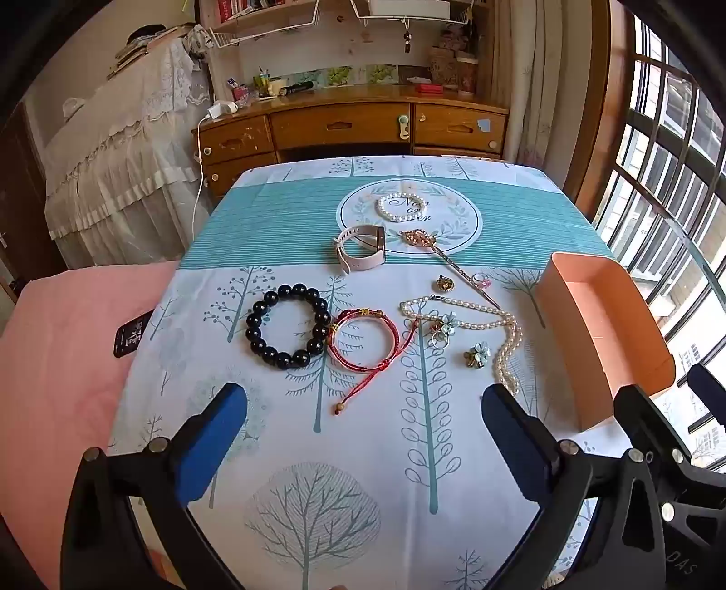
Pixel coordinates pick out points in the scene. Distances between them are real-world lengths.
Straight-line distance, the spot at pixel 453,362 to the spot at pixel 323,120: 91.8 centimeters.
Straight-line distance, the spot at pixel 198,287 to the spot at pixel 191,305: 2.9 centimeters.
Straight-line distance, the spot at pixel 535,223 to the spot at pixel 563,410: 28.5 centimeters.
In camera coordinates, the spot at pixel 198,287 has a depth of 30.6 centimeters.
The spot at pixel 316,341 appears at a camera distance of 23.5 centimeters.
